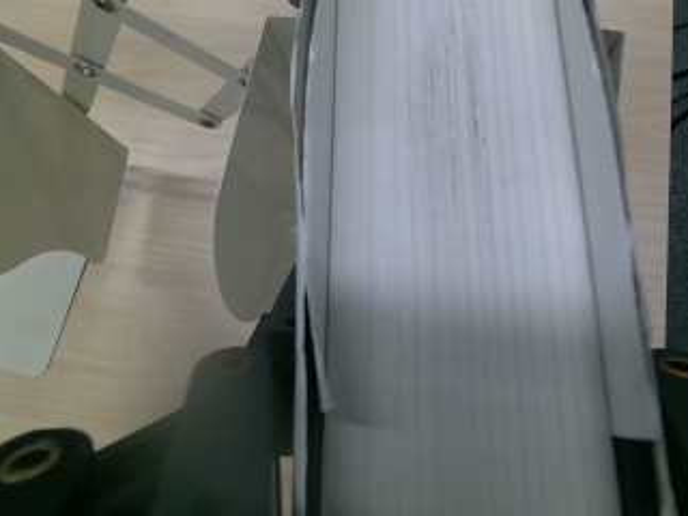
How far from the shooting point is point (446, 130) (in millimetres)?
78

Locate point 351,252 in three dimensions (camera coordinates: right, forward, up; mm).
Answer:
(1, 74, 1)

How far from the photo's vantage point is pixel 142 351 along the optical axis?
0.298 meters

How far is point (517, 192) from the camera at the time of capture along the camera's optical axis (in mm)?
74

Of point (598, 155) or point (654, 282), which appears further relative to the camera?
point (654, 282)

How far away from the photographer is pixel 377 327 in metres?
0.071

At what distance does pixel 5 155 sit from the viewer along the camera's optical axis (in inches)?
8.65

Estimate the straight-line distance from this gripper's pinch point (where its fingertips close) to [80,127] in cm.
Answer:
23.5

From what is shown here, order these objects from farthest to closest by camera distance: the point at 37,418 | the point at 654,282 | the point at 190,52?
the point at 37,418
the point at 654,282
the point at 190,52

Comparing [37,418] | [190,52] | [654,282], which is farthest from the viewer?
[37,418]

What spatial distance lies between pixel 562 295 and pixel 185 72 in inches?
13.09

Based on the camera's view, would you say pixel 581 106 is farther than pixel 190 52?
No

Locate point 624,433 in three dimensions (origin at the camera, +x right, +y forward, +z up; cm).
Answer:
(3.9, 6.2, -2.5)

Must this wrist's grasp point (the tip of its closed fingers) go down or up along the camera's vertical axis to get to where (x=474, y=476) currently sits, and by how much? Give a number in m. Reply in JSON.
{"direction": "down", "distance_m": 0.025}

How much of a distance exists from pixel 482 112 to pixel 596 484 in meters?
0.060

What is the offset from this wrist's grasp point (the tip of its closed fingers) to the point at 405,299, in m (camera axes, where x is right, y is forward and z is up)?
(-0.009, -0.040, 0.000)

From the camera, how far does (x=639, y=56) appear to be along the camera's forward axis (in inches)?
11.56

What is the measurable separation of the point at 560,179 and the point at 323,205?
0.127 ft

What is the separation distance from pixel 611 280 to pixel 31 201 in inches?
10.05

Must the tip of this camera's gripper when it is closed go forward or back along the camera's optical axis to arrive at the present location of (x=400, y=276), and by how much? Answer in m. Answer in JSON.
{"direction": "back", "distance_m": 0.039}

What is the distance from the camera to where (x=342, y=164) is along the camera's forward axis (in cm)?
7.8

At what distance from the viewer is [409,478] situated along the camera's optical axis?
0.216ft

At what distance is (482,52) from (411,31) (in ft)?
0.044

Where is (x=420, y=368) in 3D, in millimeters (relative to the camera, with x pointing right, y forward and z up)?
(11, 69, -16)

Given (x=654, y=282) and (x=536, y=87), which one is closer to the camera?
(x=536, y=87)

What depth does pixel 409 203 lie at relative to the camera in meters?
0.075
